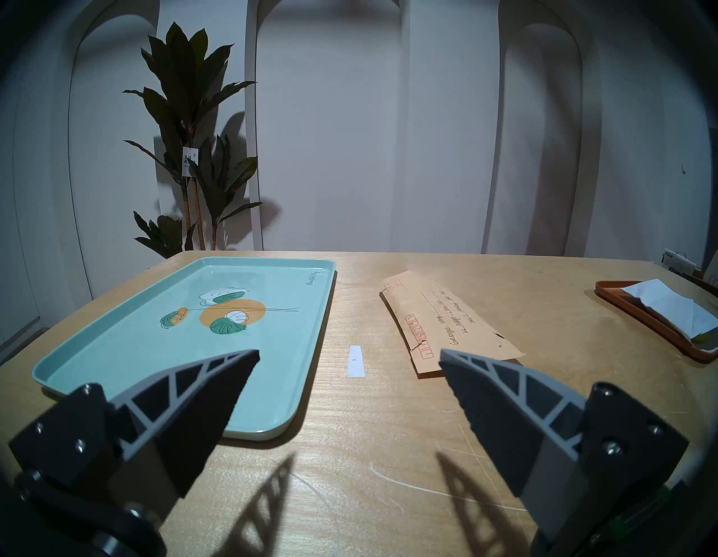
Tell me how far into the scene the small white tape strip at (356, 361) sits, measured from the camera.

9.4 inches

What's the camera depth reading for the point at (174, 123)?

40.2 inches

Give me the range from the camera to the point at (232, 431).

5.9 inches

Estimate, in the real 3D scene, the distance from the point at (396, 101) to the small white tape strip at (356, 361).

62.8 inches

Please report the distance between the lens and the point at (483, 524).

4.4 inches

